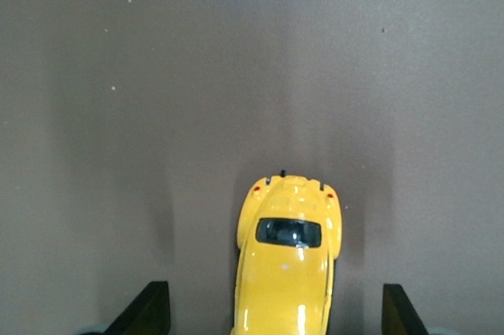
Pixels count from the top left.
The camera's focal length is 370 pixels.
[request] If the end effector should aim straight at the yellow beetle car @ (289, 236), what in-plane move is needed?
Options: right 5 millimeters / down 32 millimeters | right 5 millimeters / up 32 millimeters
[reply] right 5 millimeters / up 32 millimeters
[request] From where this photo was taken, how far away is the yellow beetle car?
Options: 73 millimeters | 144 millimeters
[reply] 144 millimeters
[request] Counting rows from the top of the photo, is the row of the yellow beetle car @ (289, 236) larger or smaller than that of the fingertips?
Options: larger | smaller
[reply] smaller
